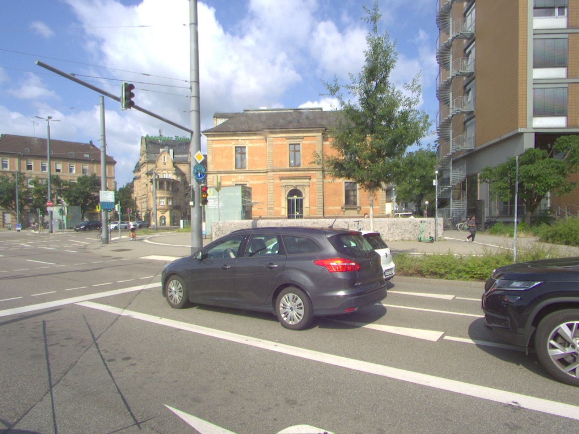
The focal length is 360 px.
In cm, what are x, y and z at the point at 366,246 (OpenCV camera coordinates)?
(128, 47, 584)

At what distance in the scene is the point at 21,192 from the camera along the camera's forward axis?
69.9 metres

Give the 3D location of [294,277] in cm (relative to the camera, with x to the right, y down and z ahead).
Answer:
(7, 85, 513)

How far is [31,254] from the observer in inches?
753

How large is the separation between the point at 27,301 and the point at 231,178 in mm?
33719

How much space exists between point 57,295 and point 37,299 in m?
0.45

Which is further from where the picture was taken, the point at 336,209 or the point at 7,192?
the point at 7,192

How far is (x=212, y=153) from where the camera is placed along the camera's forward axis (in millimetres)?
40777

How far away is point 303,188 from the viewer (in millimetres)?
39027

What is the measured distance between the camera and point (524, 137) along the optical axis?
86.5 feet

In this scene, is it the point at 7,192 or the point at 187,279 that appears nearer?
the point at 187,279

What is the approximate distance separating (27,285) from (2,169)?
8699 cm

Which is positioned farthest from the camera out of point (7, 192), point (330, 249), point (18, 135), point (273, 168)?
point (18, 135)

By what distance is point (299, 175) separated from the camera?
3911 cm

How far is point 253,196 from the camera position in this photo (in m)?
40.3

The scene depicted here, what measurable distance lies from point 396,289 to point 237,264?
176 inches

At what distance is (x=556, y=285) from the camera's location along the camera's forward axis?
332 cm

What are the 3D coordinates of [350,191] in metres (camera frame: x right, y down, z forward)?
(6.81, -2.70, 39.49)

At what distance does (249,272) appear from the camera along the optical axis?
18.5ft

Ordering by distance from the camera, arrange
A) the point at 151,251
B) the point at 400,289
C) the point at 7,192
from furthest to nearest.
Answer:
the point at 7,192 > the point at 151,251 > the point at 400,289

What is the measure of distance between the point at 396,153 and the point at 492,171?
19.5 metres

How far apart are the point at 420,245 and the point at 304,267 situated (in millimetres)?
14855

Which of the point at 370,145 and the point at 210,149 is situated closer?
the point at 370,145
